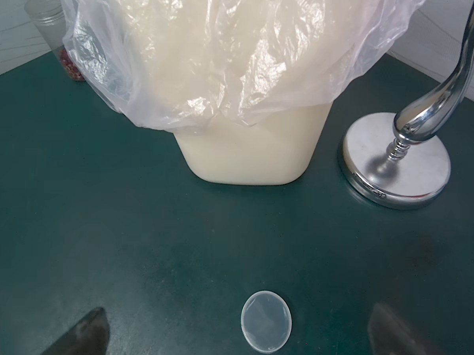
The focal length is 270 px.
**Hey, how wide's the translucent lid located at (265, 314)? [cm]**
5.6

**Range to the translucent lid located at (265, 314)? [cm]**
30.3

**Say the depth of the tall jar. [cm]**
42.8

